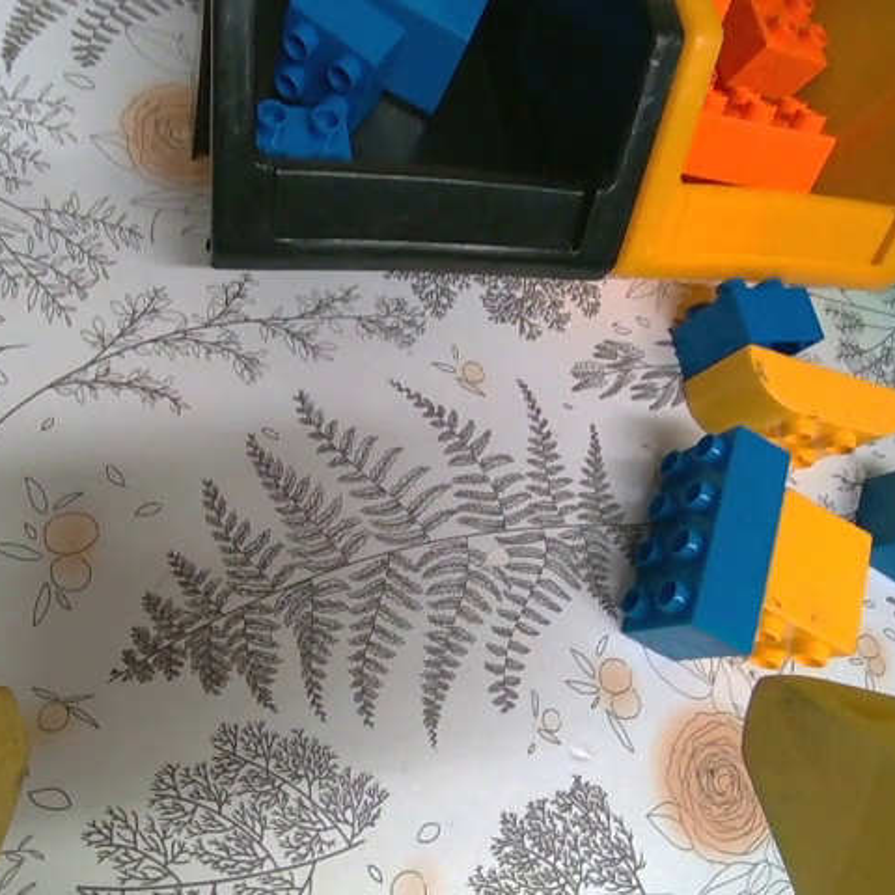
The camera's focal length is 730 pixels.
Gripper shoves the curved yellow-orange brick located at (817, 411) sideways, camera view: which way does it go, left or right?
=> right
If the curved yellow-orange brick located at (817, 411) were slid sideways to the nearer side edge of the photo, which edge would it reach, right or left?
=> right
